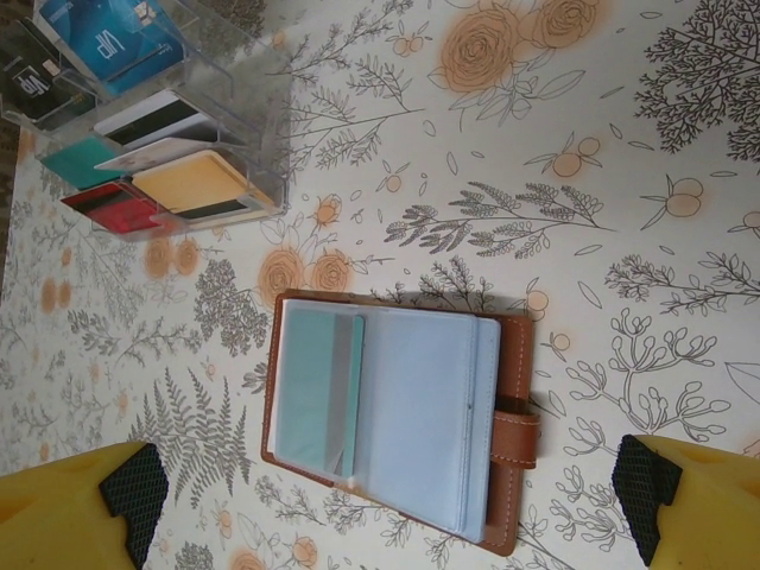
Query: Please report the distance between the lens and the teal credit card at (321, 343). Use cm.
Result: Roughly 26 cm
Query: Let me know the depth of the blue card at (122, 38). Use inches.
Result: Roughly 10 in
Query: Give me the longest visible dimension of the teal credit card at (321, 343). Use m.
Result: Roughly 0.09 m
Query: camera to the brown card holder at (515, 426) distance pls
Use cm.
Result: Roughly 19 cm
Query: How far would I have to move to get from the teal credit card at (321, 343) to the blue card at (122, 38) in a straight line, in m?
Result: Roughly 0.20 m
